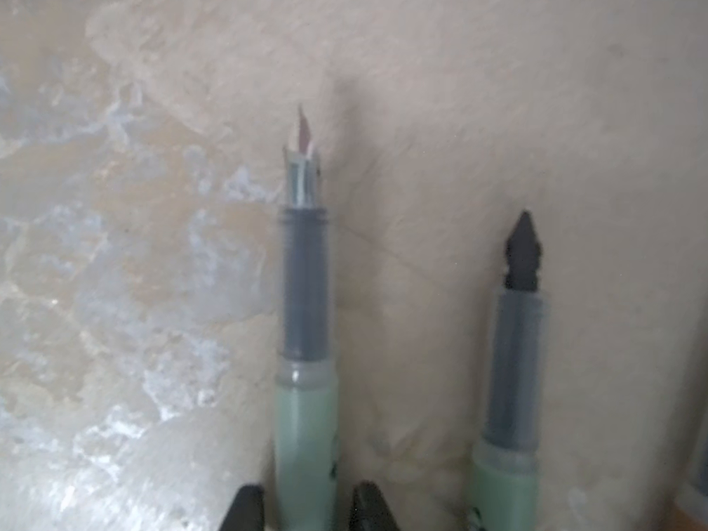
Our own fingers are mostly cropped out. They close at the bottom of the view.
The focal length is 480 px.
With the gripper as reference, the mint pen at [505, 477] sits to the right.
